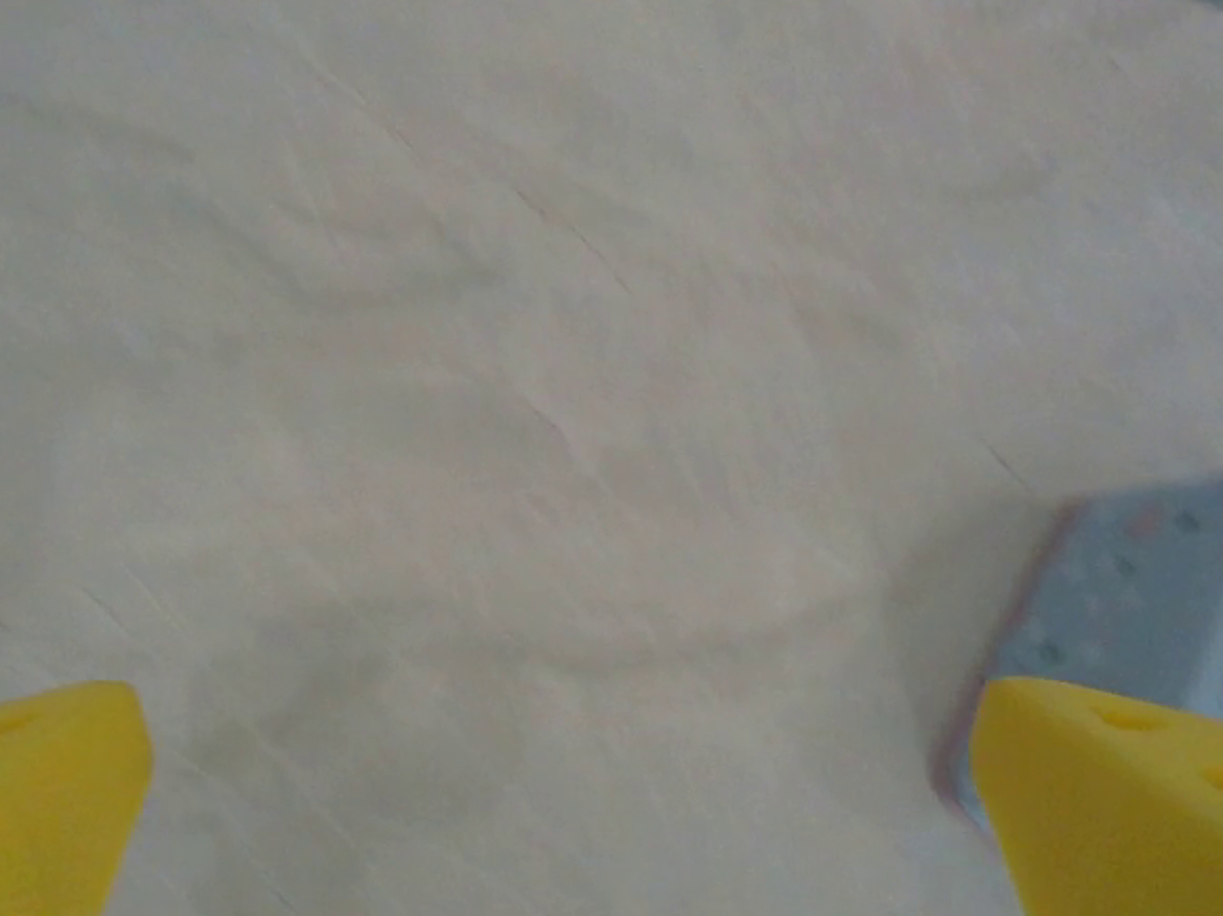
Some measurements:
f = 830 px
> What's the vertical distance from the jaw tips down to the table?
about 5.6 inches
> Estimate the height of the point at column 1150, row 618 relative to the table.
about 2.2 inches
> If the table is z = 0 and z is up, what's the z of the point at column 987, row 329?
about 0.0 inches
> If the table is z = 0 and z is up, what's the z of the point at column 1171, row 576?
about 2.2 inches
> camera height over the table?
about 9.4 inches
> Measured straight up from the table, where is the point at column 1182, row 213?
about 0.0 inches
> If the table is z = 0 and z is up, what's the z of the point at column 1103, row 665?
about 1.9 inches
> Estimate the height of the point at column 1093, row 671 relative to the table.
about 1.8 inches
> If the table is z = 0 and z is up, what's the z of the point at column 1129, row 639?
about 2.1 inches
